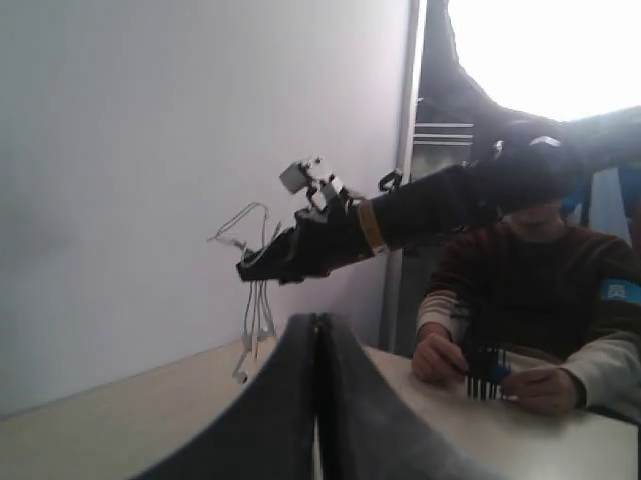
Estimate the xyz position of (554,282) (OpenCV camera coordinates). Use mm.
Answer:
(564, 156, 1189)

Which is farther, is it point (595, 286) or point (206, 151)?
point (595, 286)

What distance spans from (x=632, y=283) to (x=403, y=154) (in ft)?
2.13

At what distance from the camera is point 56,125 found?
0.64 meters

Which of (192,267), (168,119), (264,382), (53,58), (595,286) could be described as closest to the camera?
(264,382)

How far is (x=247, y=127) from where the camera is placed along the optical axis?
3.087 ft

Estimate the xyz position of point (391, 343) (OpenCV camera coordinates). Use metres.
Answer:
(0.237, 0.414, 1.618)

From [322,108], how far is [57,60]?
0.60 metres

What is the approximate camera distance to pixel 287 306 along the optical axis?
3.763ft

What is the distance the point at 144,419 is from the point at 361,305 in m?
0.87

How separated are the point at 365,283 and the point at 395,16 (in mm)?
752

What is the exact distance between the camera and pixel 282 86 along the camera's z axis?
100.5cm

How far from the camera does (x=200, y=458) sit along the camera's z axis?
2.42 inches

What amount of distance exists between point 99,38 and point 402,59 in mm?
925

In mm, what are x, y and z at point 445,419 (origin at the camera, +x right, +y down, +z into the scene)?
(192, 308, 756)

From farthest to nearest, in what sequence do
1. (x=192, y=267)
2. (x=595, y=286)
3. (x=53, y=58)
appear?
(x=595, y=286) → (x=192, y=267) → (x=53, y=58)

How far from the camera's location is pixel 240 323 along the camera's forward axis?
3.331 ft

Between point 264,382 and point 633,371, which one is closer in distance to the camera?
point 264,382

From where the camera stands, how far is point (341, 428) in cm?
7.2

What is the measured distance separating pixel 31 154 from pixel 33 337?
24.4cm

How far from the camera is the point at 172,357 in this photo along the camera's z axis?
2.869 ft

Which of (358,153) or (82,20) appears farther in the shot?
(358,153)

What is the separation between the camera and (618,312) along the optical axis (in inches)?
42.05
